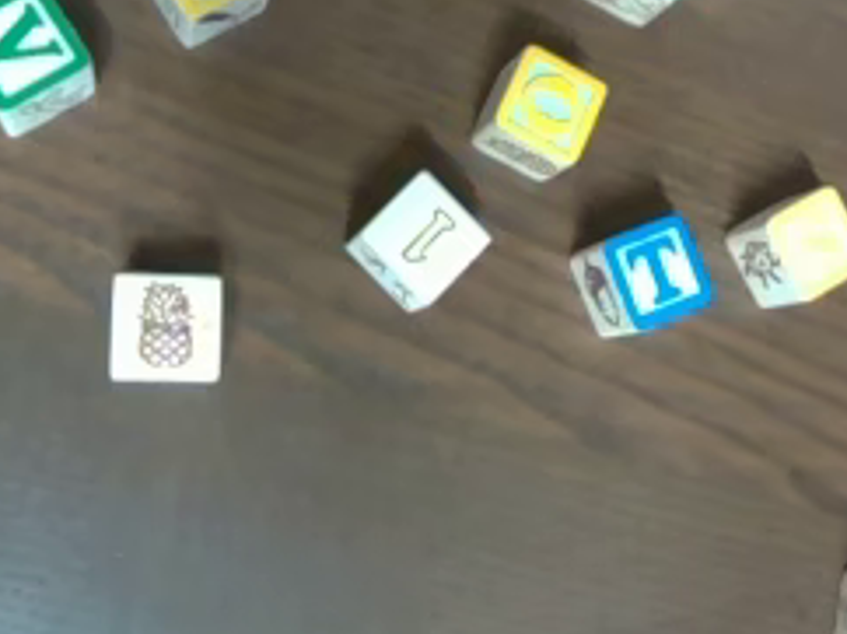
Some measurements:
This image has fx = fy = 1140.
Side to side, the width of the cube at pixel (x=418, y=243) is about 3.4 cm.
